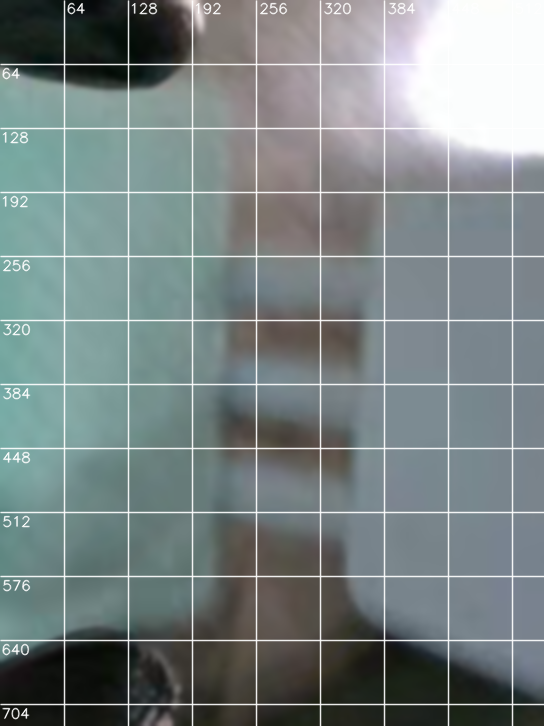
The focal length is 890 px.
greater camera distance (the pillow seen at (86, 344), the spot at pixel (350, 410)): The spot at pixel (350, 410).
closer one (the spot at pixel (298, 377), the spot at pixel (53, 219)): The spot at pixel (53, 219).
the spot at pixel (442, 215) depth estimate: 0.65m.
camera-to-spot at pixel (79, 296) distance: 0.59m.
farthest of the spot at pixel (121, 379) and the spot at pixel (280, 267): The spot at pixel (280, 267).
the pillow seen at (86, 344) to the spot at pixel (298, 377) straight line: 0.20m.
